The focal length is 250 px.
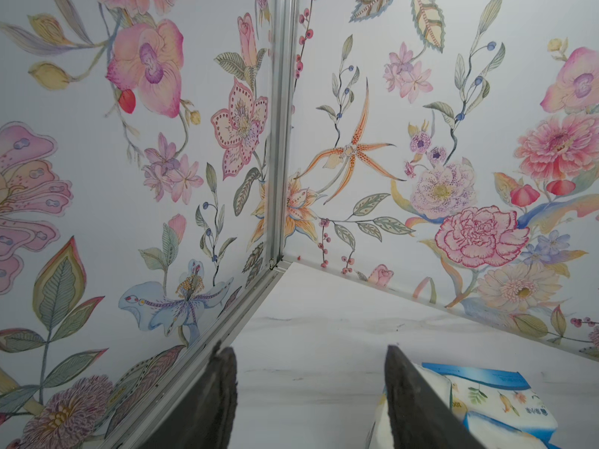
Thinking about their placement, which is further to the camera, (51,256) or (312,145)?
(312,145)

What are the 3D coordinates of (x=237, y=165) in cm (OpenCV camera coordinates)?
(-11.4, -10.2, 46.9)

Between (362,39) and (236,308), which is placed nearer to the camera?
(362,39)

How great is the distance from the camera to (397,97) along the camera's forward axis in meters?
0.466

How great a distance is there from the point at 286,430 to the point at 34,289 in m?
0.304

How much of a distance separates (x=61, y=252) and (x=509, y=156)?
645 millimetres

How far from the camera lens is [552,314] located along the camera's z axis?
485mm

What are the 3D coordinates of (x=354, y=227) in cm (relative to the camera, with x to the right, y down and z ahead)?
(13.0, 0.6, 58.9)

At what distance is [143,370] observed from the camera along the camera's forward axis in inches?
15.08

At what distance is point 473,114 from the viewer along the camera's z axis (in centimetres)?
43.0

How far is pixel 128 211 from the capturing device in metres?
0.305

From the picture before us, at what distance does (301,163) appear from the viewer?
58.4cm

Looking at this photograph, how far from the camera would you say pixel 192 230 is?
0.405 m

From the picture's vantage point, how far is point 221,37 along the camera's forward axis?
364 mm

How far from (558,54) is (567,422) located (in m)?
0.513

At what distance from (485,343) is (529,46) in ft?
1.566

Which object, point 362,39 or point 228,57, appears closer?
point 228,57

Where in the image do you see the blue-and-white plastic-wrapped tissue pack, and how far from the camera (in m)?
[492, 396], 0.281 m
